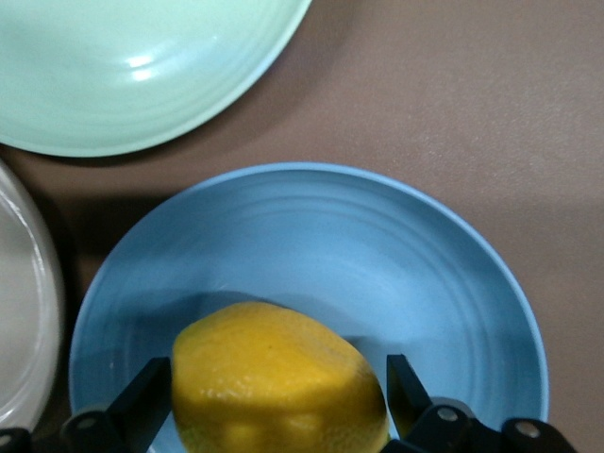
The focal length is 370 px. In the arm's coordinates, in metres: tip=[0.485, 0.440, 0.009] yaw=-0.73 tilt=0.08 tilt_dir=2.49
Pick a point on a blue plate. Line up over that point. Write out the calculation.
Blue plate: pixel (377, 245)
Spot straight below the gripper: (280, 360)
Gap right in the picture ≈ 0.043 m
Gap up in the picture ≈ 0.052 m
Picture right, in the arm's axes = (cos(yaw), sin(yaw)) = (cos(-0.73), sin(-0.73)) = (0.745, -0.667)
Picture up, in the arm's axes = (-sin(yaw), cos(yaw)) = (0.667, 0.745)
Move = gap right × picture right + gap up × picture up = 0.043 × (0.745, -0.667) + 0.052 × (0.667, 0.745) = (0.067, 0.010) m
New position = tip + move = (0.485, 0.440) + (0.067, 0.010) = (0.552, 0.450) m
Length of the move = √(0.067² + 0.010²) = 0.068 m
Lined up already (within 0.02 m)? 0.068 ≥ 0.02, so no
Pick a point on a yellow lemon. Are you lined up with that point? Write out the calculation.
Yellow lemon: pixel (279, 378)
Spot straight below the gripper: (280, 360)
Gap right in the picture ≈ 0.007 m
Gap up in the picture ≈ 0.017 m, after correcting for the viewing angle (in raw pixels, the point is below the landing spot)
Picture right, in the arm's axes = (cos(yaw), sin(yaw)) = (cos(-0.73), sin(-0.73)) = (0.745, -0.667)
Picture up, in the arm's axes = (-sin(yaw), cos(yaw)) = (0.667, 0.745)
Move = gap right × picture right + gap up × picture up = 0.007 × (0.745, -0.667) + 0.017 × (0.667, 0.745) = (0.017, 0.008) m
New position = tip + move = (0.485, 0.440) + (0.017, 0.008) = (0.502, 0.448) m
Length of the move = √(0.017² + 0.008²) = 0.019 m
Lined up (within 0.02 m)? 0.019 < 0.02, so yes
